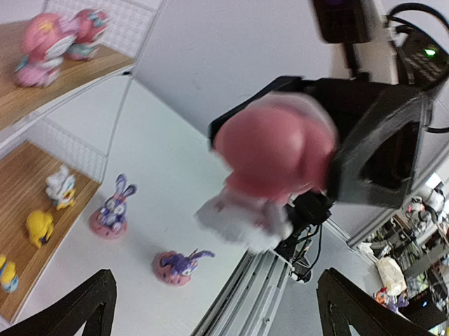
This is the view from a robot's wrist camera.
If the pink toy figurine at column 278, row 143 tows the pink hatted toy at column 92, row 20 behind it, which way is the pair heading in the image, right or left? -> right
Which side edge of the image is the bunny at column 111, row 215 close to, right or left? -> left
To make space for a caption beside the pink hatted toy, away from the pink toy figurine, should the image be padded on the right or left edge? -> left
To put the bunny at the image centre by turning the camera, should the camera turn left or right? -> left
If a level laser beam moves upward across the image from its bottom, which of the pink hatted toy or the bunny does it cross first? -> the bunny
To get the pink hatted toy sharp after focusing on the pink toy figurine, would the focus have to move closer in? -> no
